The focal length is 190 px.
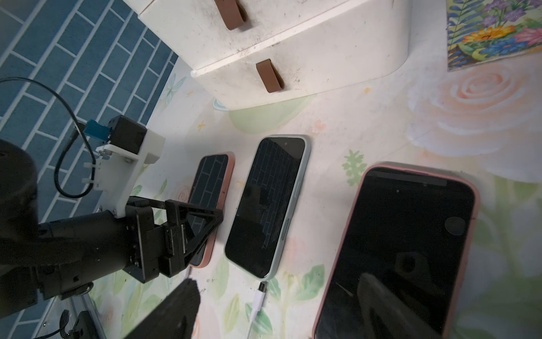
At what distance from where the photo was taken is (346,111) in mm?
211

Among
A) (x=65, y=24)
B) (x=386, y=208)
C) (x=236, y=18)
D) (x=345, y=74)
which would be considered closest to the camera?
(x=386, y=208)

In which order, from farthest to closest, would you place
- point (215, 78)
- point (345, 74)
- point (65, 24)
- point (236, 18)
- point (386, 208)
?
point (65, 24)
point (215, 78)
point (345, 74)
point (236, 18)
point (386, 208)

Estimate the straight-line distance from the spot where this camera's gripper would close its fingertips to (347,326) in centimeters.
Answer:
9.1

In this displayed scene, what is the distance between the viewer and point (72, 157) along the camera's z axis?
0.49m

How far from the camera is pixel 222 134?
0.33 meters

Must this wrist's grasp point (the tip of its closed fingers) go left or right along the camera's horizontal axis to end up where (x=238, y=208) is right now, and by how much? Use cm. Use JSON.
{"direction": "left", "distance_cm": 4.5}

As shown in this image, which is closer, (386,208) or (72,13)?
(386,208)

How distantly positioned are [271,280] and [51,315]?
588 mm

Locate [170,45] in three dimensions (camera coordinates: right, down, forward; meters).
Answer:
(-0.130, -0.153, 0.239)

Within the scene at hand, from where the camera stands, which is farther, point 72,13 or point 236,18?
point 72,13

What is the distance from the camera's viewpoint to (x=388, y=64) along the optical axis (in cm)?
18.8

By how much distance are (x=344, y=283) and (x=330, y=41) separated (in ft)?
0.65

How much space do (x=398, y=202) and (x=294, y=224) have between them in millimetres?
95

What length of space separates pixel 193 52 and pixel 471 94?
0.29 metres

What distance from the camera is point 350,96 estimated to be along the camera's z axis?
0.21 m

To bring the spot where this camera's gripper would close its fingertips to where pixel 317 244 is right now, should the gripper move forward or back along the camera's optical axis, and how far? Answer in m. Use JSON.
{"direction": "forward", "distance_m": 0.086}

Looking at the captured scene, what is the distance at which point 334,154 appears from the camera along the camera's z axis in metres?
0.20

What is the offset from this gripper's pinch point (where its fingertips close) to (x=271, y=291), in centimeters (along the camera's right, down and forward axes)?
(-0.3, 5.6, 9.4)

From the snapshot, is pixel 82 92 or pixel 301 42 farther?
pixel 82 92

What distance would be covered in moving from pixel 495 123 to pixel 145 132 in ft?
0.99

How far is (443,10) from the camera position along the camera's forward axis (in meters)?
0.19

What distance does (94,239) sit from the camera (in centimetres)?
15.8

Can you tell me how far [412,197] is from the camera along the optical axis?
0.15 meters

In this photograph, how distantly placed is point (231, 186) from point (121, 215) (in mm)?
126

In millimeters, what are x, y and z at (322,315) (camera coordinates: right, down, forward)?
(40, 105, 153)

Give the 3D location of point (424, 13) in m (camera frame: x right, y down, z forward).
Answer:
(0.157, -0.158, 0.198)
